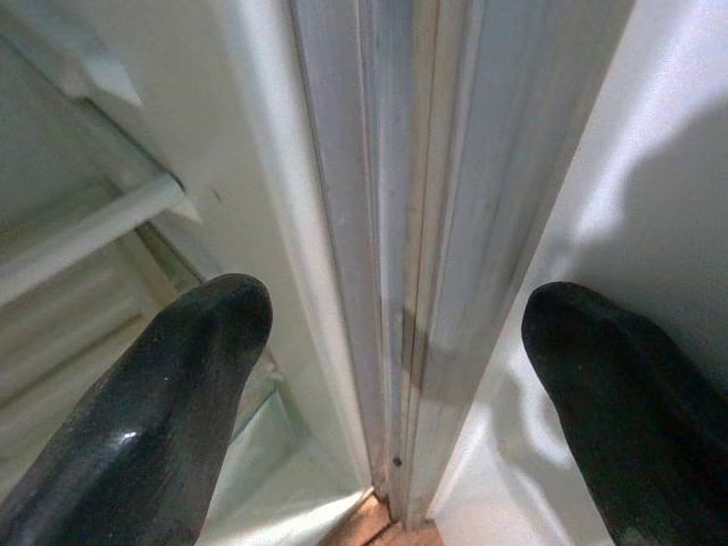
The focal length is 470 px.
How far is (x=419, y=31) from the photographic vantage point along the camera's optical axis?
0.253 ft

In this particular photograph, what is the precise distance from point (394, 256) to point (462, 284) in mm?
22

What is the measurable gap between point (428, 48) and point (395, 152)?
27mm

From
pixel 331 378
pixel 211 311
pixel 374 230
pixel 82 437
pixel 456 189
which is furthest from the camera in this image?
pixel 331 378

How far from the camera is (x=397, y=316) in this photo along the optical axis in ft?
0.528

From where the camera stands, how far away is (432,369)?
6.70 inches

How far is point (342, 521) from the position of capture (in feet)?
1.750

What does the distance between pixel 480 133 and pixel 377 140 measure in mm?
24

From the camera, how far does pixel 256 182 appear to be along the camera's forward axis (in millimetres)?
112

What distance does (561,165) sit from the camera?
0.086m

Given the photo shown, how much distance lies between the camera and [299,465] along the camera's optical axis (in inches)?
20.99

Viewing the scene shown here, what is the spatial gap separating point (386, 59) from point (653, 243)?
0.186 feet

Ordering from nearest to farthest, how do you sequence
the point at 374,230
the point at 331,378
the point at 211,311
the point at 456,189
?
the point at 211,311
the point at 456,189
the point at 374,230
the point at 331,378

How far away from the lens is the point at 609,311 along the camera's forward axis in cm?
7.8

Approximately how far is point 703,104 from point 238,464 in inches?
21.42

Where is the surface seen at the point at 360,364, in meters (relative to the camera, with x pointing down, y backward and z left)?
(0.042, -0.208, 0.003)

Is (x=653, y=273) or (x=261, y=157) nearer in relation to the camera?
(x=653, y=273)

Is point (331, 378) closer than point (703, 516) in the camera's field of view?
No

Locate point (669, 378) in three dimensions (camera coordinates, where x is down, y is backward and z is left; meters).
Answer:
(0.015, -0.064, -0.042)

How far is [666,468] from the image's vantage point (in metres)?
0.061

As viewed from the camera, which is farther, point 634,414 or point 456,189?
point 456,189

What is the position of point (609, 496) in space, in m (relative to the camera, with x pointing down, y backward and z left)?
(0.037, -0.075, -0.039)

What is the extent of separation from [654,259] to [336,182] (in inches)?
2.63
